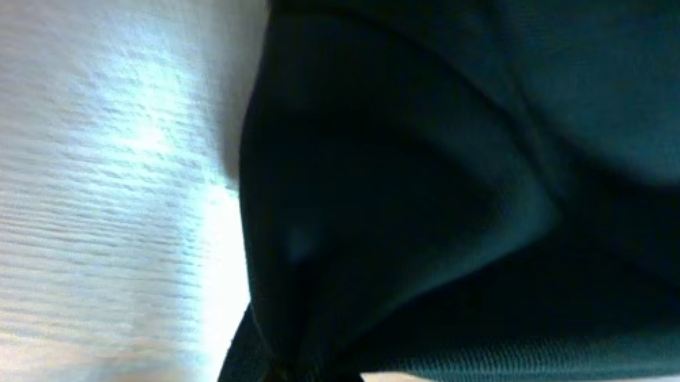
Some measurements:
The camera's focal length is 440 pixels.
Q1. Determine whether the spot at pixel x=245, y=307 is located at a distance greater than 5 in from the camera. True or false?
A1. true

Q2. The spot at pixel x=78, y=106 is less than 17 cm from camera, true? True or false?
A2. true

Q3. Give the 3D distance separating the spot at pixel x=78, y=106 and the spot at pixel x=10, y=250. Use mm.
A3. approx 69 mm

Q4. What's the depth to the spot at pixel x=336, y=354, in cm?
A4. Approximately 8.6 cm.

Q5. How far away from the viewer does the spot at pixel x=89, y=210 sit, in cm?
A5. The spot at pixel x=89, y=210 sits about 15.3 cm away.

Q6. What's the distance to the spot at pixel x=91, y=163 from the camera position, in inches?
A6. Around 5.6 in.

